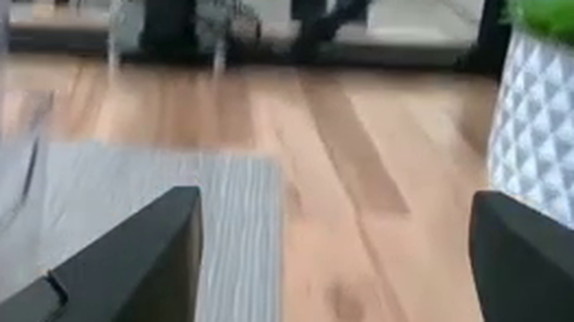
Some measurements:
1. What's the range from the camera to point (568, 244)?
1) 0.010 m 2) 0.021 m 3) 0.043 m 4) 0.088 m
4)
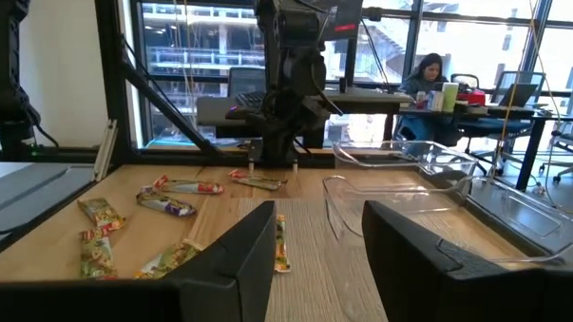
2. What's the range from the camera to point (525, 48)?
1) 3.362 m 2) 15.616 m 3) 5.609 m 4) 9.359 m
1)
